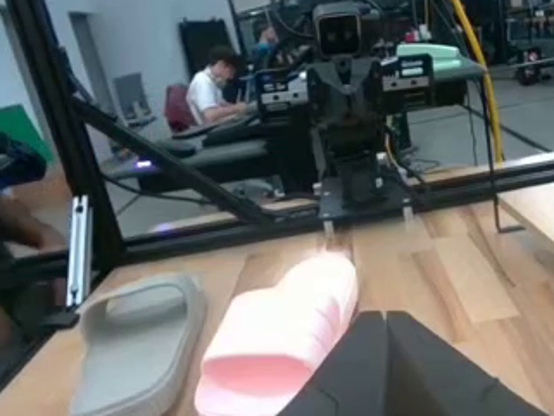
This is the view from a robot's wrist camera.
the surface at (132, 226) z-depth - 96.4 cm
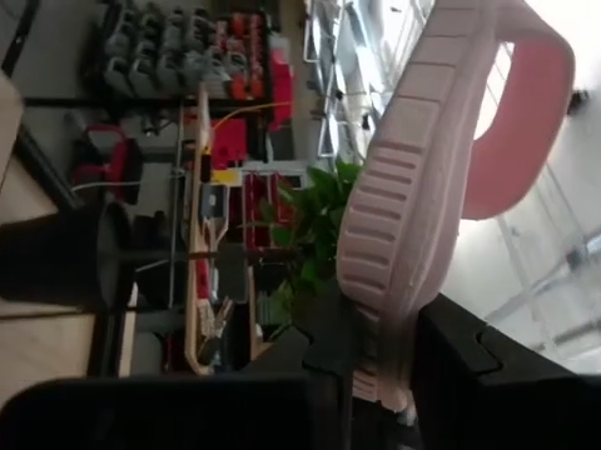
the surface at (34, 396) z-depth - 3.7 cm
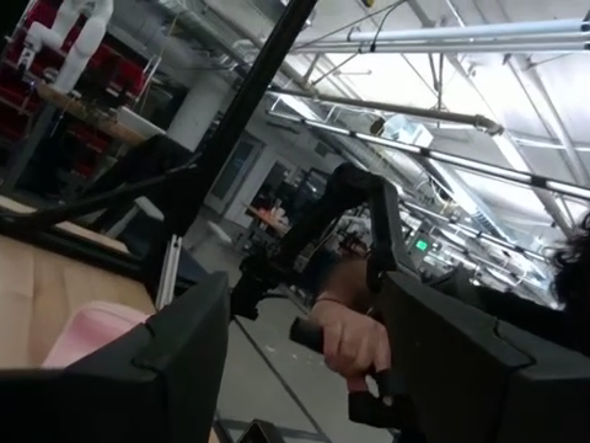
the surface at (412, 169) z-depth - 545.0 cm
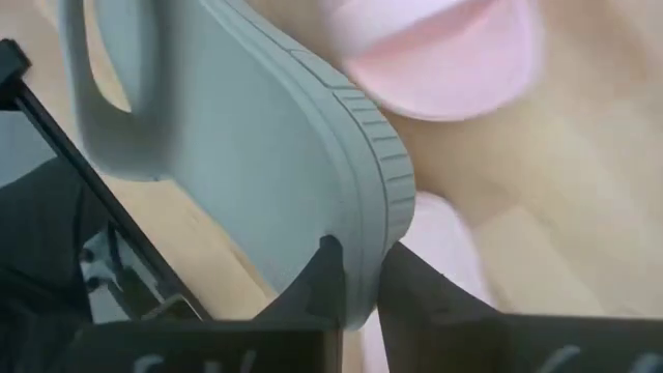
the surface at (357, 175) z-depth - 9.2 cm
